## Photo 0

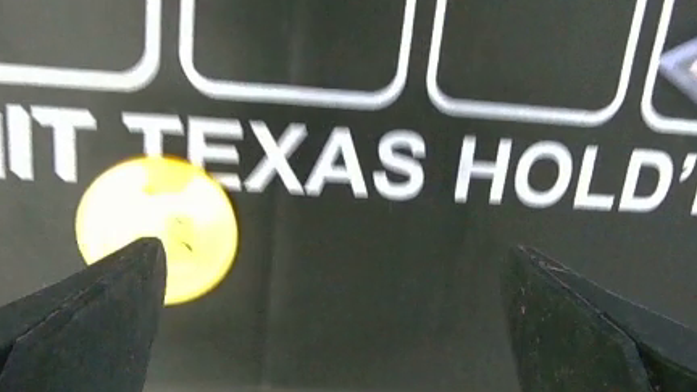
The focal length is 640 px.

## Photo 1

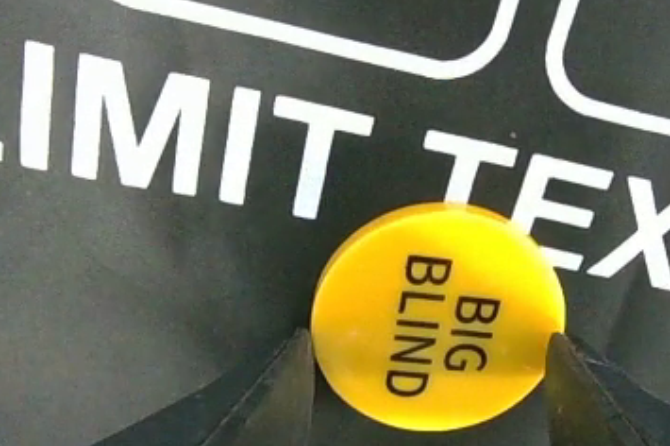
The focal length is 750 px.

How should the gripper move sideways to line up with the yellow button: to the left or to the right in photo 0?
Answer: Left.
